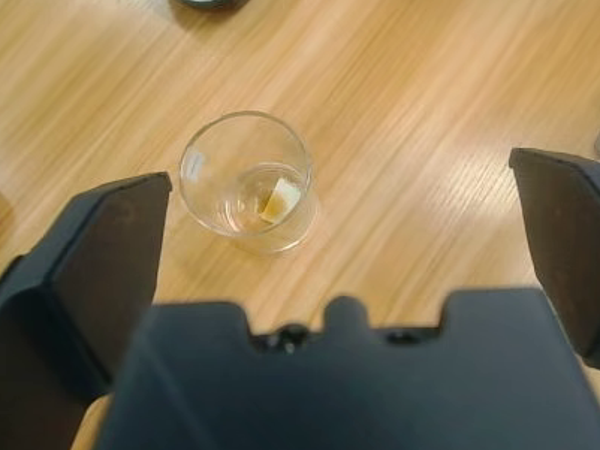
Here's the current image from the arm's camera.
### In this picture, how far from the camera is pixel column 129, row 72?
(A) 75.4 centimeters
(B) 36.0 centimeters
(B) 36.0 centimeters

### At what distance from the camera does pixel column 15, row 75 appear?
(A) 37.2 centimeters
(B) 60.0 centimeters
(A) 37.2 centimeters

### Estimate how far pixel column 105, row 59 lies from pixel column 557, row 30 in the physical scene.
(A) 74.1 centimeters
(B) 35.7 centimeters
(B) 35.7 centimeters

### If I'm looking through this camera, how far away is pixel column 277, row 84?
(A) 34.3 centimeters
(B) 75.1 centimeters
(A) 34.3 centimeters

